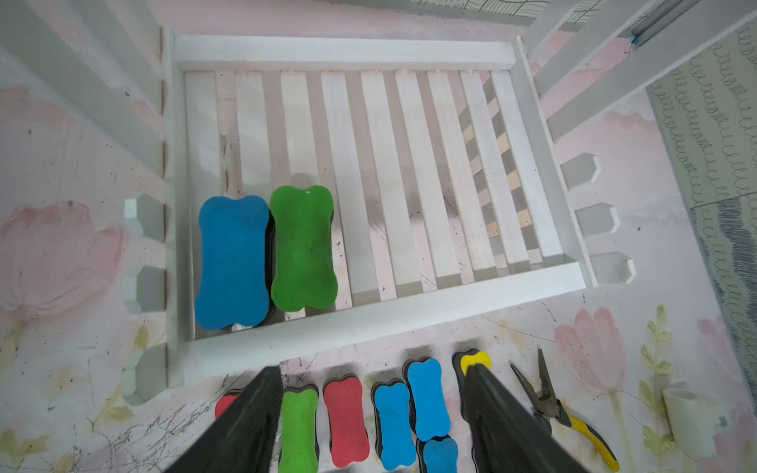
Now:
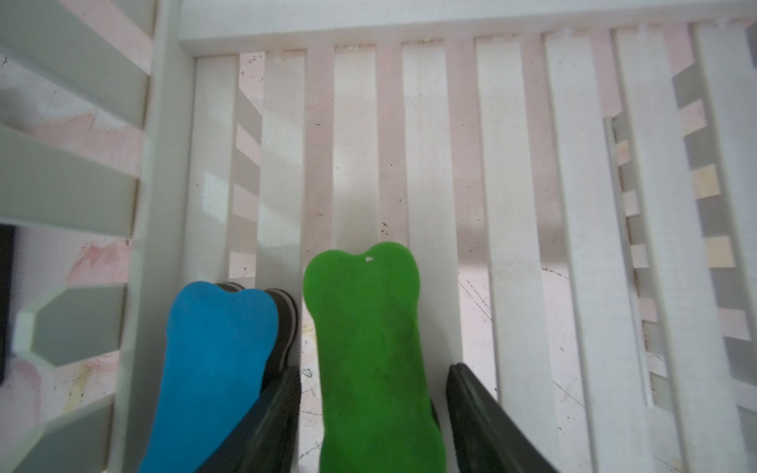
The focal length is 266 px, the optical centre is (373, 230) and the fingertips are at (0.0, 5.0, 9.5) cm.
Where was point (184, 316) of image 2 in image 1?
[208, 215]
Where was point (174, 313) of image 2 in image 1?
[202, 215]
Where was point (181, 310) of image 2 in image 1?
[206, 213]
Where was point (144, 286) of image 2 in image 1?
[176, 204]
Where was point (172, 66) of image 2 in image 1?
[175, 76]
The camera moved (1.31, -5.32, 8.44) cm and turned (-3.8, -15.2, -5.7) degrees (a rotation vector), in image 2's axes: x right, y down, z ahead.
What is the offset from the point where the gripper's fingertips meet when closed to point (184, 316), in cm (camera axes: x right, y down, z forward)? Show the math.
Match in image 1: (208, 215)
Lens distortion: small
With the camera's turn undone = (208, 215) rotated by (3.8, 15.2, 5.7) degrees = (296, 188)
Disparity in y = 188 - 316 = -128 px
Pixels from centre = 188 - 230 = -42 px
Depth = (focal length · move down - pixels from centre · move ahead) / disparity = (266 · (-5.32) - (-42) · 8.44) / (-128) = (-1415.12 - (-354.48)) / (-128) = -1060.64 / (-128) = 8.3 cm
Right of the camera ≈ -6.0 cm
Down from the camera ≈ 2.5 cm
From the fingertips = (right, down, depth) - fingertips = (-6.0, 2.5, 8.3) - (0.0, 5.0, 9.5) = (-6.0, -2.5, -1.2) cm
Would closing now pinch that exact spot? no
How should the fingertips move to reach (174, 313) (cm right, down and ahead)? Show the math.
Match in image 1: (202, 215)
Lens distortion: small
With the camera's turn undone = (202, 215) rotated by (3.8, 15.2, 5.7) degrees = (291, 188)
Disparity in y = 188 - 313 = -125 px
Pixels from centre = 188 - 230 = -42 px
Depth = (focal length · move down - pixels from centre · move ahead) / disparity = (266 · (-5.32) - (-42) · 8.44) / (-125) = (-1415.12 - (-354.48)) / (-125) = -1060.64 / (-125) = 8.5 cm
Right of the camera ≈ -6.4 cm
Down from the camera ≈ 2.5 cm
From the fingertips = (right, down, depth) - fingertips = (-6.4, 2.5, 8.5) - (0.0, 5.0, 9.5) = (-6.4, -2.5, -1.0) cm
Would closing now pinch that exact spot? no
